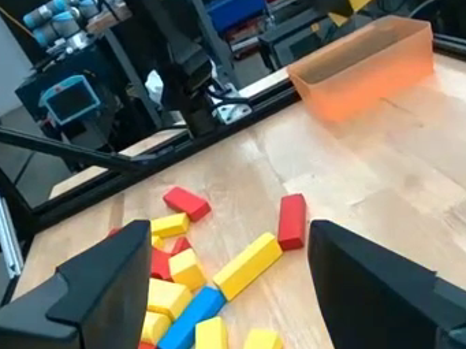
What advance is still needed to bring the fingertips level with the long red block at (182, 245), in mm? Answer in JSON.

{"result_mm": 360}

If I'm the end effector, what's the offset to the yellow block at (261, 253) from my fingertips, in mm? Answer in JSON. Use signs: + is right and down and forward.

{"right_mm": 59, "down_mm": 190, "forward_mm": 288}

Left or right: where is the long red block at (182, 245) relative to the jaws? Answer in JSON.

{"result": "left"}

